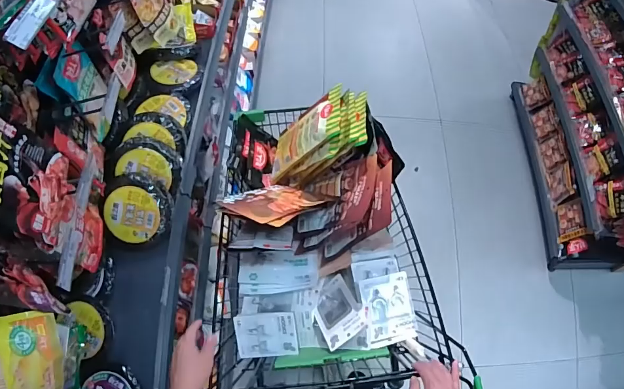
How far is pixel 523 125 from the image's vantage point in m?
1.956

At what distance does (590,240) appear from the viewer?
1.465 metres

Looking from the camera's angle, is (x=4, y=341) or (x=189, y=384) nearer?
(x=4, y=341)

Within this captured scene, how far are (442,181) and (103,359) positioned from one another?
1619 mm

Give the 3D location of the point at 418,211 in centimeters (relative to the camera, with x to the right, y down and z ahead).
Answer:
(50.6, 7.3, 186.2)

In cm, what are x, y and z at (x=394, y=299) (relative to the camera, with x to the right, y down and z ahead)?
(19.8, 24.5, 91.3)

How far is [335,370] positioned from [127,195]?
0.983 meters

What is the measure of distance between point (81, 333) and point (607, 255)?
2183 mm

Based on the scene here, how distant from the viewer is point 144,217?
1.006 meters

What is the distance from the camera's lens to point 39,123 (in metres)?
0.731

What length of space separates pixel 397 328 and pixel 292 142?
20.76 inches

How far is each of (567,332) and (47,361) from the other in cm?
200.0

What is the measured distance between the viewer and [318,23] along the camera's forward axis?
2406 millimetres

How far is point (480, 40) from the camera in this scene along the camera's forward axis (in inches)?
93.27

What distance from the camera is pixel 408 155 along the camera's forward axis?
199.3 centimetres

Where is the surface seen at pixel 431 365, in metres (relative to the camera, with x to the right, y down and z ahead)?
(0.208, 0.287, 0.621)

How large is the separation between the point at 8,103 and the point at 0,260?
30.2cm

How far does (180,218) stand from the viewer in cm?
107.1

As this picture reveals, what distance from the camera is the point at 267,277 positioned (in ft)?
3.317
